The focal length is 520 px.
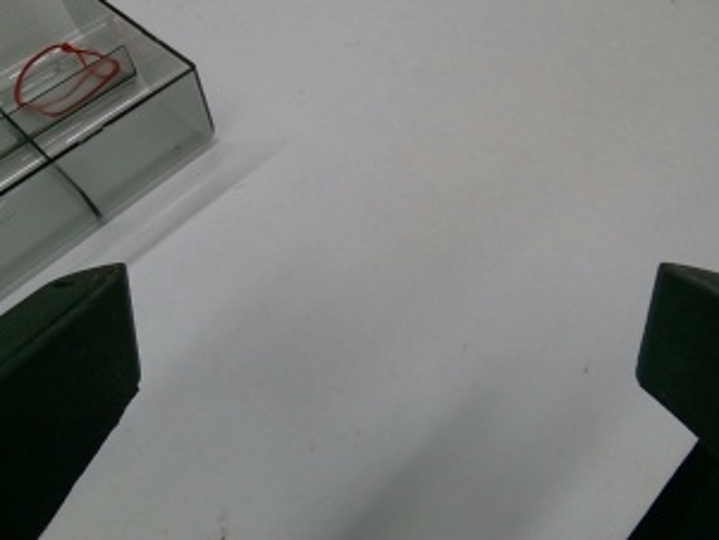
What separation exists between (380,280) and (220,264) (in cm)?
6.5

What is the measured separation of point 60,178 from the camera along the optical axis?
0.191 m

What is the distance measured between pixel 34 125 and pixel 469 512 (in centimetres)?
25.2

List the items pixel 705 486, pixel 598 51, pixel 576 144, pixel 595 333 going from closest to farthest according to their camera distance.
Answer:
pixel 705 486 → pixel 595 333 → pixel 576 144 → pixel 598 51

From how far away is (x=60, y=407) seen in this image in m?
0.070

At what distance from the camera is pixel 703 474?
0.545 feet

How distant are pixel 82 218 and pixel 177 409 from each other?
9.2cm

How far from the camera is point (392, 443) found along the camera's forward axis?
174mm

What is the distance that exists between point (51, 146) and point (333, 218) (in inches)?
5.41

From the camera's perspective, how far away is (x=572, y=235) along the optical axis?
0.212 metres

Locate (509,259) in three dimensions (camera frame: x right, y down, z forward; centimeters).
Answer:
(5.9, -0.4, 20.7)

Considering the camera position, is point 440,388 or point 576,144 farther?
point 576,144

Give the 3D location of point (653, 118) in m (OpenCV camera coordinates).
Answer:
(0.136, -0.070, 0.241)

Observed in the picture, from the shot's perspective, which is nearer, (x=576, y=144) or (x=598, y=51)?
(x=576, y=144)

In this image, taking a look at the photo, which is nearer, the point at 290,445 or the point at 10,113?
the point at 290,445

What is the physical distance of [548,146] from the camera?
234mm

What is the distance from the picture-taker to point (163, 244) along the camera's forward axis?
213mm

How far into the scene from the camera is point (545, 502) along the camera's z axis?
0.538 feet

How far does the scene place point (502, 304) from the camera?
197 mm

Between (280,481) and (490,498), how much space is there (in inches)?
2.68

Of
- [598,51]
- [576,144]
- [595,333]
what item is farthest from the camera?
[598,51]

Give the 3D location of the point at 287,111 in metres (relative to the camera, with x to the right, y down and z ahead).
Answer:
(-0.034, -0.076, 0.249)

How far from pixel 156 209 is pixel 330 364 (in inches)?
4.10
